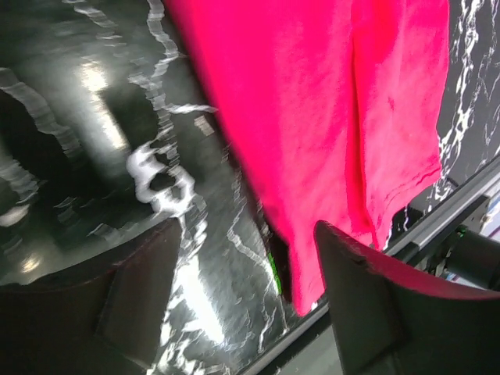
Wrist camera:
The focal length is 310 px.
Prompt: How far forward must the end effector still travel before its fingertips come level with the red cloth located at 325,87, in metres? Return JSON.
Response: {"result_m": 0.085}

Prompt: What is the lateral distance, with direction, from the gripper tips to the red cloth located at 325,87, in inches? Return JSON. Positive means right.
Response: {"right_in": 1.8}

